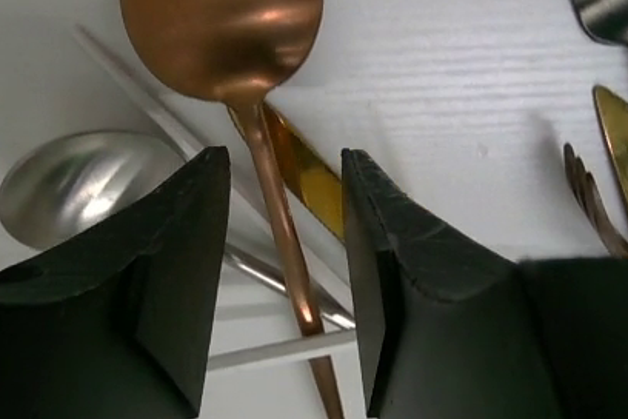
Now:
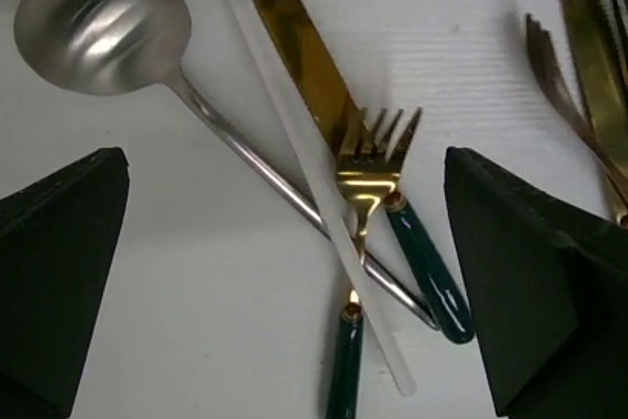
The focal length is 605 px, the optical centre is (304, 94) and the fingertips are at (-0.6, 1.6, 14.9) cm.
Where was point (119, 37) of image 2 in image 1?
[117, 193]
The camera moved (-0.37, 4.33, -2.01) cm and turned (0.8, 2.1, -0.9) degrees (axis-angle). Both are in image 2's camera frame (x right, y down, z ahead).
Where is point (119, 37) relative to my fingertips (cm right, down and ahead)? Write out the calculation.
In image 1: (117, 193)
Lens distortion: small
With the camera's turn undone = (117, 193) rotated by (-0.8, -2.1, 0.9) degrees = (90, 200)
Parallax in y = 200 − 37 = 163 px
Pixels from centre = 200 − 94 = 106 px
Depth = (focal length × move down − pixels from centre × move ahead) / parallax = (605 × 4.33 − 106 × (-2.01)) / 163 = (2619.65 − (-213.06)) / 163 = 2832.71 / 163 = 17.4 cm
Right of the camera = (x − centre x) × depth / focal length = (119 − 304) × 17.4 / 605 = -5.3 cm
Down from the camera = (y − centre y) × depth / focal length = (37 − 94) × 17.4 / 605 = -1.6 cm
From the fingertips = (right, down, depth) − fingertips = (-5.3, -1.6, 17.4) − (-0.6, 1.6, 14.9) = (-4.7, -3.2, 2.5) cm
Between the fingers? no
